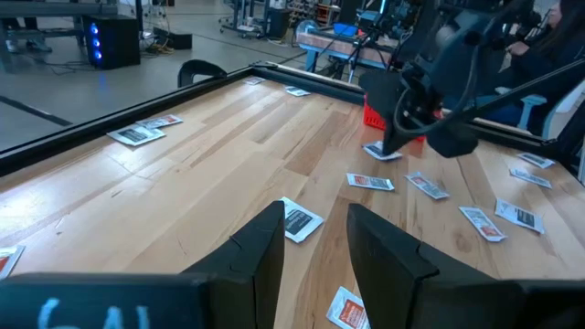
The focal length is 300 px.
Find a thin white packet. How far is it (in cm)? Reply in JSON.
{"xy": [473, 214], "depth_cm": 39.5}
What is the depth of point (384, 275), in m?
0.076
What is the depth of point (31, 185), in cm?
30.9
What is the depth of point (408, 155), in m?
0.520
